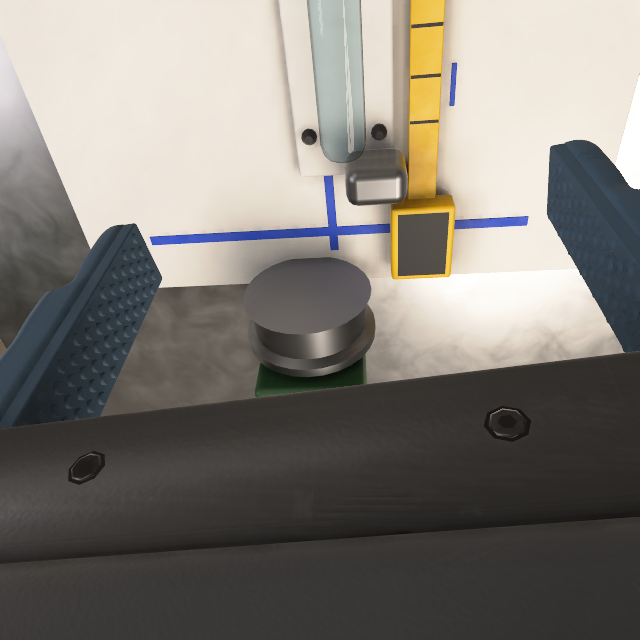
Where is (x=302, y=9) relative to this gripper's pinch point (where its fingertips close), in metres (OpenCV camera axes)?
(-0.020, -0.244, 0.326)

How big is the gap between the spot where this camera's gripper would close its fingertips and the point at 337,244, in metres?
0.497

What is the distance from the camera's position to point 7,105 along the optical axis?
1.874 feet

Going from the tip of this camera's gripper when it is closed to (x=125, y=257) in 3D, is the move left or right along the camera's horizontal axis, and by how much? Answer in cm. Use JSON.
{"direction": "left", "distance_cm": 5.6}

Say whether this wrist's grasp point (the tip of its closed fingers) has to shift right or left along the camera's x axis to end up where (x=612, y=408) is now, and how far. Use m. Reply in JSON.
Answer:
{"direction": "right", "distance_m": 0.026}

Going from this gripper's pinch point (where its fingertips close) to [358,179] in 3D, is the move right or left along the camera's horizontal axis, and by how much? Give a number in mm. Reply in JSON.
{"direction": "right", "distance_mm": 32}

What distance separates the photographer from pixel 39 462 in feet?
0.229

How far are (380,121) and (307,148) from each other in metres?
0.078

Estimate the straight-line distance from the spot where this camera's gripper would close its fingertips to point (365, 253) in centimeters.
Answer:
50.6

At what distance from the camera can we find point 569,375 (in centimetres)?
6.2

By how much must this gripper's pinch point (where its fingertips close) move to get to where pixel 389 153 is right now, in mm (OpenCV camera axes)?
(64, -136, 385)

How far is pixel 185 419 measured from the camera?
2.76 inches

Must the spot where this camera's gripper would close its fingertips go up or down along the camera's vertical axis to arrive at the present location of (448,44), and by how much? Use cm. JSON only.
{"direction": "up", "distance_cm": 22.6}

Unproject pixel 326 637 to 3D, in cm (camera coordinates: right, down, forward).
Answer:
(0.1, 2.7, 4.6)

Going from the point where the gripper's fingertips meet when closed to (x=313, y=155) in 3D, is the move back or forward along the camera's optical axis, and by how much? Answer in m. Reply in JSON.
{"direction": "forward", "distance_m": 0.411}

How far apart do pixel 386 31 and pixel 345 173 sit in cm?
12.8

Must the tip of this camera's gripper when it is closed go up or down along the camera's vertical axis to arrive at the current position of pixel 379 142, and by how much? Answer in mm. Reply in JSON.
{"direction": "up", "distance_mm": 151}

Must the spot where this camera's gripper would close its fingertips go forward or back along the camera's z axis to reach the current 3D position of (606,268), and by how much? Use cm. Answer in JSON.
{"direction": "back", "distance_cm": 4.4}

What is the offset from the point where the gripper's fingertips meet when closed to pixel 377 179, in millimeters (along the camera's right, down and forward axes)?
(50, -105, 364)

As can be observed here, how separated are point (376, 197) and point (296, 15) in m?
0.174
